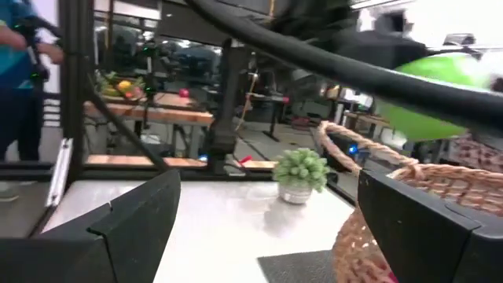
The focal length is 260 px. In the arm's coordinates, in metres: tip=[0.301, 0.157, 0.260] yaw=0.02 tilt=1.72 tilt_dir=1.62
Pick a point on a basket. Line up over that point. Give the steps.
Basket: pixel (468, 185)
Spot straight below the gripper: below the picture
Gap right in the picture ≈ 0.326 m
Gap up in the picture ≈ 0.256 m
Picture right, in the arm's axes = (cos(yaw), sin(yaw)) = (cos(0.02), sin(0.02)) = (1.000, 0.020)
Picture up, in the arm's axes = (-sin(yaw), cos(yaw)) = (-0.020, 1.000)
Move = gap right · picture right + gap up · picture up = 0.326 · (1.000, 0.020) + 0.256 · (-0.020, 1.000) = (0.321, 0.263) m
Goal = tip + move = (0.301, 0.157) + (0.321, 0.263) = (0.622, 0.420) m
Distance to move = √(0.321² + 0.263²) = 0.415 m
Already lined up (within 0.02 m)? 0.415 ≥ 0.02, so no
